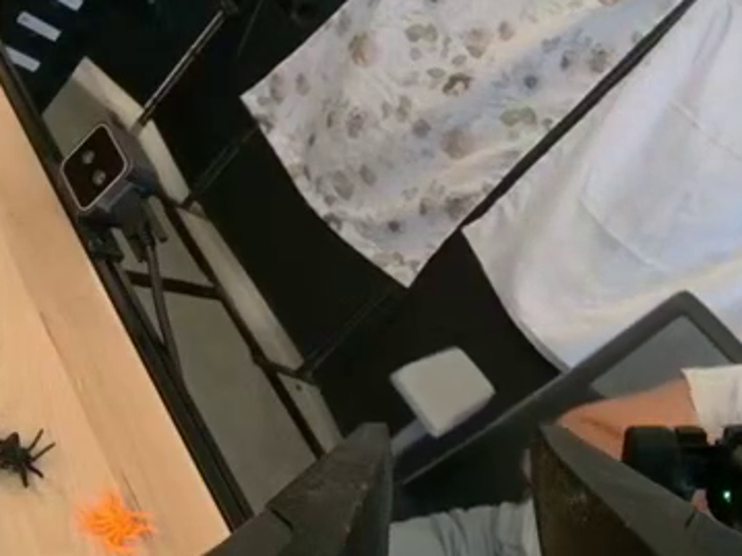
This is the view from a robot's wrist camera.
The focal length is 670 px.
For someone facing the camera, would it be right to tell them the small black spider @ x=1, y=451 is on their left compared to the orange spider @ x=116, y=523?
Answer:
no
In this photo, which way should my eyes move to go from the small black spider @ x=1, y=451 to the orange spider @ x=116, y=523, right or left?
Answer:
right
